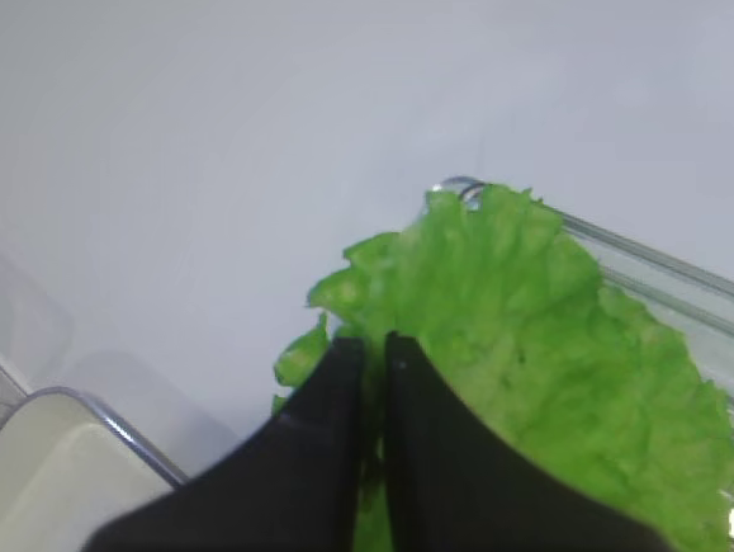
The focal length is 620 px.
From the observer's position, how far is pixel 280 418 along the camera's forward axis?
0.087 m

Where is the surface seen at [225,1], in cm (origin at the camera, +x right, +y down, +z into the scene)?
(-8.5, -16.5, 37.1)

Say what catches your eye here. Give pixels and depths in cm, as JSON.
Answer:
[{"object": "lettuce", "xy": [536, 353], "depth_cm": 17.6}]

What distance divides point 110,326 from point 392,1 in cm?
21.9

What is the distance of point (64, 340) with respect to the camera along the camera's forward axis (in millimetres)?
315

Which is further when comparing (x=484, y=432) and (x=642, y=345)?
(x=642, y=345)

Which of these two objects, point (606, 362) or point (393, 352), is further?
point (606, 362)

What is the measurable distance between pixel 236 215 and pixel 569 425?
19.2cm

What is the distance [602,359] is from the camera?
0.181 metres

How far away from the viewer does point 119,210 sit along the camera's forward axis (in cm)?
33.5

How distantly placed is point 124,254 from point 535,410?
232 millimetres

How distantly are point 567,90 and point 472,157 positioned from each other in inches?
1.95

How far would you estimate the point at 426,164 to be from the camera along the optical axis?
0.278m

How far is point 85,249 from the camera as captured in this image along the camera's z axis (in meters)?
0.333

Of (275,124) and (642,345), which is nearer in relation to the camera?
(642,345)

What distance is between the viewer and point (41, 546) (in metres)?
0.275

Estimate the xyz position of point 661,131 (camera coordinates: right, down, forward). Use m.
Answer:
(0.117, -0.057, 0.244)

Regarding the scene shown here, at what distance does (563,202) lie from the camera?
247 mm
